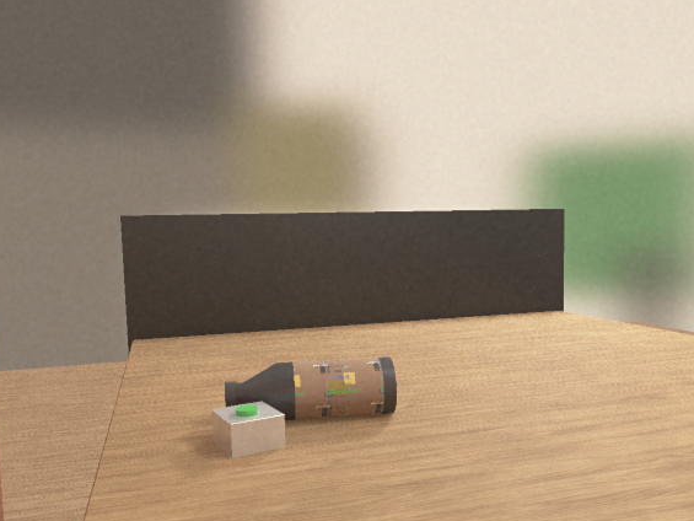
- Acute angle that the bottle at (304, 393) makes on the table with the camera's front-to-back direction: 82°
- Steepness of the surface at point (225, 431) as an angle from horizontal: 90°
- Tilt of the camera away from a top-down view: 87°
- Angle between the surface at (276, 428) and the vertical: 0°
